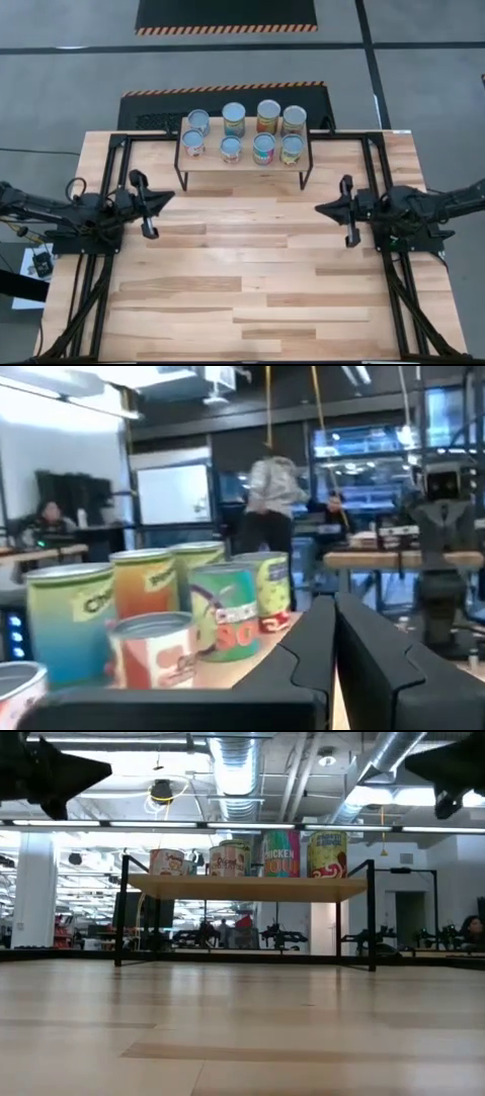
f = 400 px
Could you estimate how far the cans seen at 144,617 is from the camera, in cm?
It's roughly 34 centimetres from the lens.
Could you estimate how far pixel 323,399 is from the camera, in cm?
It's roughly 478 centimetres from the lens.
Could you estimate how far pixel 249,604 is from the camera, in cm?
It's roughly 38 centimetres from the lens.
Could you estimate how far pixel 58,450 is from the camera, in cm?
It's roughly 481 centimetres from the lens.
Could you estimate how far pixel 424,412 is from the camera, in cm?
It's roughly 428 centimetres from the lens.
Could you estimate how far pixel 370,456 is from the camera, in cm?
It's roughly 456 centimetres from the lens.
Determine whether pixel 10,686 is positioned farther from the camera than pixel 416,442. Return a boolean.
False
